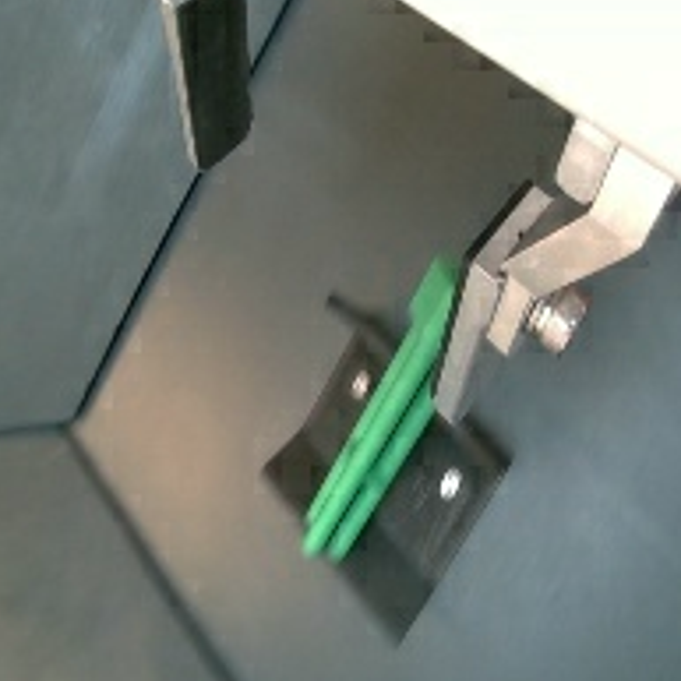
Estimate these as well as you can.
> 8 inches — is point x=404, y=612 closer than that to the camera?
No
> What distance is point x=206, y=340 from the camera at in inches?
17.0 inches
> How far back from the lens is point x=541, y=128 in inches?
14.2 inches
